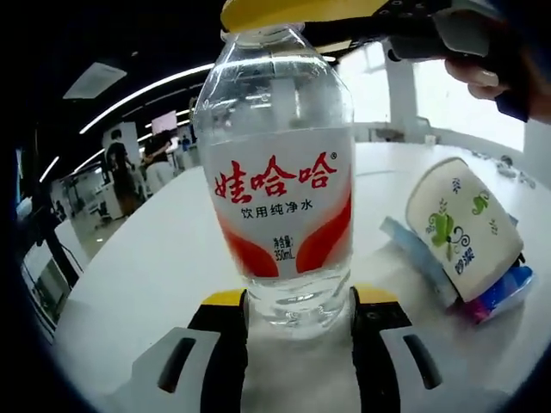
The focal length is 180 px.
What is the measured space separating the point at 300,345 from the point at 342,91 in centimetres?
12.6

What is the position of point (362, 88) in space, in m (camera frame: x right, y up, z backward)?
(1.394, 2.484, -2.867)

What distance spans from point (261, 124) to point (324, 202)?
0.089 feet

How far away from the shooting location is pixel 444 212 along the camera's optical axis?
80 millimetres

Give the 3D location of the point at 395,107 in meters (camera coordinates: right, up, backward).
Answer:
(1.709, 1.724, -2.323)

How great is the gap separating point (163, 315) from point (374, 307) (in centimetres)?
15.6

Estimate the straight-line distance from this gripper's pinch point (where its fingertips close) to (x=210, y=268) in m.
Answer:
0.086

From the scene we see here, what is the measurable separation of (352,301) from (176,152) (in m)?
3.644

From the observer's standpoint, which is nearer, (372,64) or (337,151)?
(337,151)

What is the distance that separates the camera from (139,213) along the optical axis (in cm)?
32.5

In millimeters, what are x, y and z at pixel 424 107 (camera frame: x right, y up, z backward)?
(1909, 1499, -1798)

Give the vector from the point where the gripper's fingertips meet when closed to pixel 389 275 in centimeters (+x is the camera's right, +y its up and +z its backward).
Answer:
(8.3, -0.2, -0.5)

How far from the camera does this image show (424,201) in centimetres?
9.8

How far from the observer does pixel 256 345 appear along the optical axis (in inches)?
3.55

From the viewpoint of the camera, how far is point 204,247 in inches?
7.60

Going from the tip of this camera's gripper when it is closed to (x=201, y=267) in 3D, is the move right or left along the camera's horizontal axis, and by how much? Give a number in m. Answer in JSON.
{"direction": "left", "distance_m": 0.089}

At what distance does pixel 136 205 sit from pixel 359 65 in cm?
496.1

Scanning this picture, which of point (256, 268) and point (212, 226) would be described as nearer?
point (256, 268)

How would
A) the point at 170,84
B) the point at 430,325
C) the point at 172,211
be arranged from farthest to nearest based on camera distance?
1. the point at 170,84
2. the point at 172,211
3. the point at 430,325

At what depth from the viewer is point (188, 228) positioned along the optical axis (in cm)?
23.8

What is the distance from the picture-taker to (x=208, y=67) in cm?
278.1

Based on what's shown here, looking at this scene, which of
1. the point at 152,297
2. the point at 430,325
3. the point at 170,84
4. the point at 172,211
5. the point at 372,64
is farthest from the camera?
the point at 170,84

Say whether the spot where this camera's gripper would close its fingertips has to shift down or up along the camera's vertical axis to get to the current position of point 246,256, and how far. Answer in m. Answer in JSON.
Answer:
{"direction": "up", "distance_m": 0.035}

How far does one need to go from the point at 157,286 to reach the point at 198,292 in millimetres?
54

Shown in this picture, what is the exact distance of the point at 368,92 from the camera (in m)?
2.751

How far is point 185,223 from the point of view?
0.838 feet
